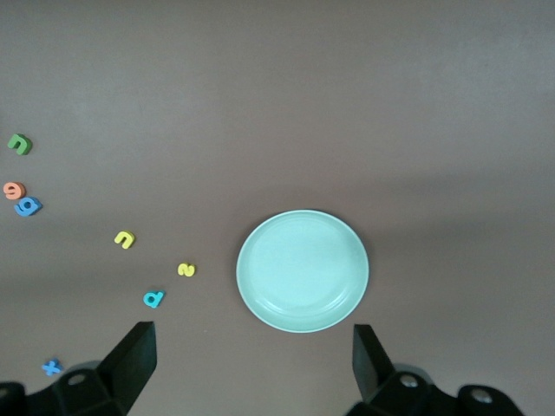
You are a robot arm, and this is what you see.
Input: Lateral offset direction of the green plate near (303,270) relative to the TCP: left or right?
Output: right
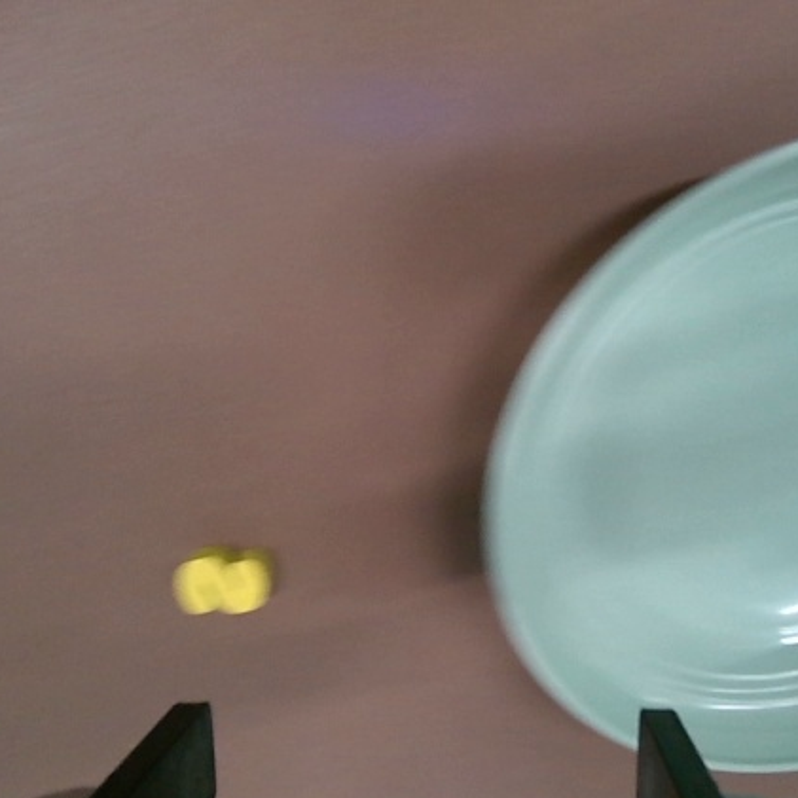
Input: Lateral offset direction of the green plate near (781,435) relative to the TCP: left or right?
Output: right
